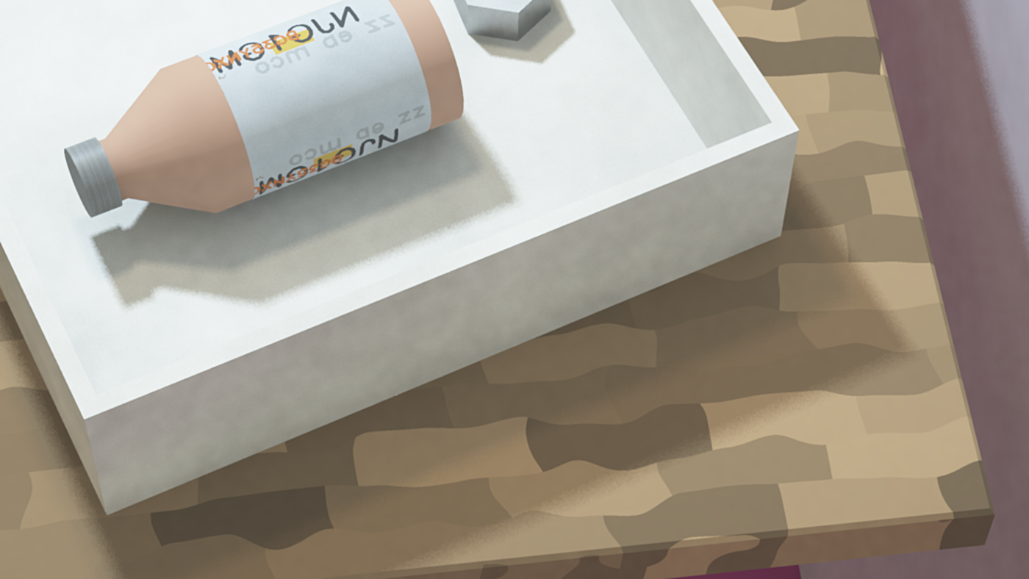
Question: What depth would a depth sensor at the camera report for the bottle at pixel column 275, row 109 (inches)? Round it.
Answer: It's 43 inches away.

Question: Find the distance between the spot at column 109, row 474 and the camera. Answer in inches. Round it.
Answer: Looks like 41 inches.

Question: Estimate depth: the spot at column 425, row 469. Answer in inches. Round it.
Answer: Around 43 inches.

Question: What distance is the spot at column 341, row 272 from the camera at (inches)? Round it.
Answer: 44 inches from the camera.

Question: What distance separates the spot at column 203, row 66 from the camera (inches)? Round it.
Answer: Approximately 44 inches.

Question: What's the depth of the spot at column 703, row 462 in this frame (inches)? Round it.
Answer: Around 43 inches.

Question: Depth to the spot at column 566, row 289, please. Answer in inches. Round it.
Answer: Estimated at 43 inches.

